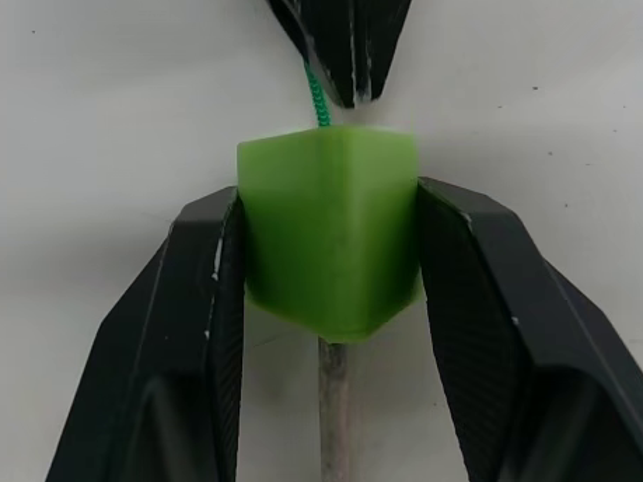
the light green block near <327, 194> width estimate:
2.7 cm
